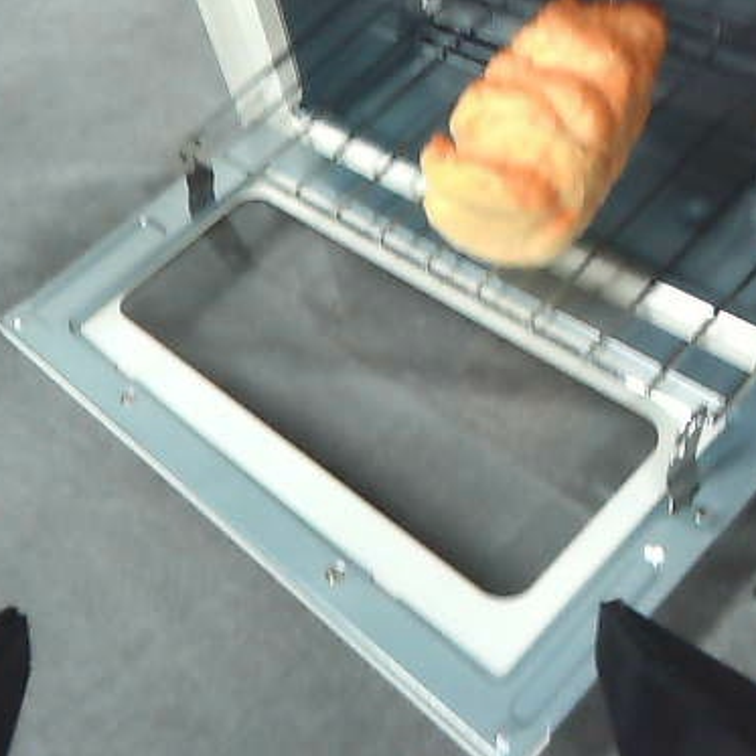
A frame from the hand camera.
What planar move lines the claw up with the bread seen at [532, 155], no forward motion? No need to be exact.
69 millimeters right and 44 millimeters up, roughly.
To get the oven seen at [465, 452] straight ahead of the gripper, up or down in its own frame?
Move the gripper down.
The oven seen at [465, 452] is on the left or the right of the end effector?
Right, judging by the image.
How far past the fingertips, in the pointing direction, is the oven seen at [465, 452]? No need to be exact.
Approximately 239 millimeters.
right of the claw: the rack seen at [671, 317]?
Yes.
